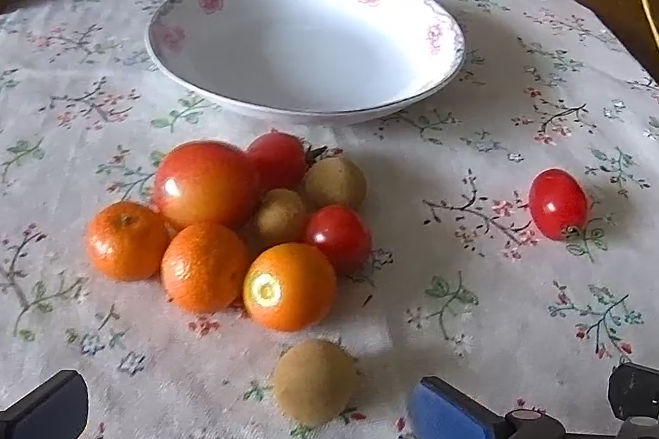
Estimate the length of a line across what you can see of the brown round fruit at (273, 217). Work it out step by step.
True size ~ 2.3 cm
Opposite edges: (251, 223), (306, 210)
Size in pixels = sqrt((306 - 251)**2 + (223 - 210)**2) = 57 px
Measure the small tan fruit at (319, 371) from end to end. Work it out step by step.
True size ~ 2.8 cm
Opposite edges: (294, 421), (333, 344)
Size in pixels = sqrt((333 - 294)**2 + (421 - 344)**2) = 86 px
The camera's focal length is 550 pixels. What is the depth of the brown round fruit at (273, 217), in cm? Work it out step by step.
Depth = focal length * true size / size in pixels = 550 * 2.3 / 57 = 22.2 cm
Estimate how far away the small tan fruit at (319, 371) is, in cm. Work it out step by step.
Depth = focal length * true size / size in pixels = 550 * 2.8 / 86 = 17.9 cm
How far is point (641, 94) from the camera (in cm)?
29.1
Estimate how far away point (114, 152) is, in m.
0.268
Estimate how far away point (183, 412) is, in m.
0.184
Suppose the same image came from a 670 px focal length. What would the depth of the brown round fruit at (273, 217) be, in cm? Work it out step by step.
Depth = focal length * true size / size in pixels = 670 * 2.3 / 57 = 27.0 cm
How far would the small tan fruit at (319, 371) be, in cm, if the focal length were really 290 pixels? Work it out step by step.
Depth = focal length * true size / size in pixels = 290 * 2.8 / 86 = 9.4 cm
